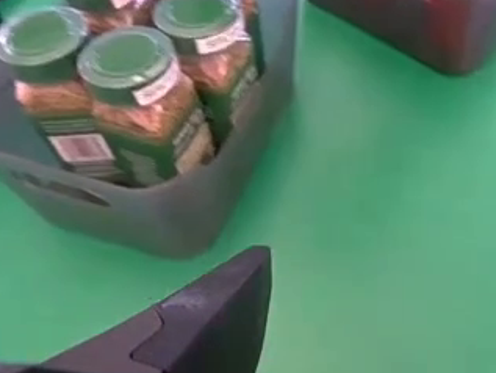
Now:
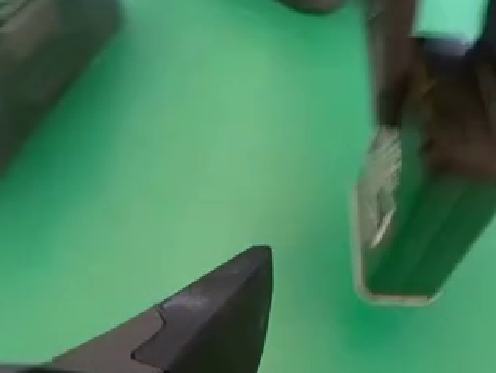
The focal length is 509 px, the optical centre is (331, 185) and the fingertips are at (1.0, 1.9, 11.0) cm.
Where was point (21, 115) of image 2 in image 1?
[235, 183]
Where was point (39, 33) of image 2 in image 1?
[251, 115]
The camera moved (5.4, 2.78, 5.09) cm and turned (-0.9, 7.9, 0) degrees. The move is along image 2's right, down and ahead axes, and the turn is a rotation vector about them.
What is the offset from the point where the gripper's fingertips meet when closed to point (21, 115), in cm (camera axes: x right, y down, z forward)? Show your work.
In image 1: (235, 183)
Lens distortion: small
Corrected for the turn = (235, 183) rotated by (0.9, -7.9, 0) degrees = (160, 175)
Parallax in x = 160 - 21 = 139 px
Pixels from centre = 160 - 331 = -171 px
Depth = (focal length · move right - pixels from centre · move ahead) / parallax = (509 · 5.4 - (-171) · 5.09) / 139 = (2748.6 - (-870.39)) / 139 = 3618.99 / 139 = 26.0 cm
Right of the camera ≈ -16.0 cm
Down from the camera ≈ -3.6 cm
Offset = (right, down, depth) - fingertips = (-16.0, -3.6, 26.0) - (1.0, 1.9, 11.0) = (-17.0, -5.5, 15.0) cm
Is that point where the fingertips would close? no
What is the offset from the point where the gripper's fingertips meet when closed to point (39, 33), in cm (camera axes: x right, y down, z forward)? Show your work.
In image 1: (251, 115)
Lens distortion: small
Corrected for the turn = (251, 115) rotated by (0.9, -7.9, 0) degrees = (177, 104)
Parallax in x = 177 - 39 = 138 px
Pixels from centre = 177 - 331 = -154 px
Depth = (focal length · move right - pixels from centre · move ahead) / parallax = (509 · 5.4 - (-154) · 5.09) / 138 = (2748.6 - (-783.86)) / 138 = 3532.46 / 138 = 25.6 cm
Right of the camera = (x - centre x) · depth / focal length = (39 - 331) · 25.6 / 509 = -14.7 cm
Down from the camera = (y - centre y) · depth / focal length = (33 - 185) · 25.6 / 509 = -7.6 cm
Offset = (right, down, depth) - fingertips = (-14.7, -7.6, 25.6) - (1.0, 1.9, 11.0) = (-15.7, -9.5, 14.6) cm
Is that point where the fingertips would close? no
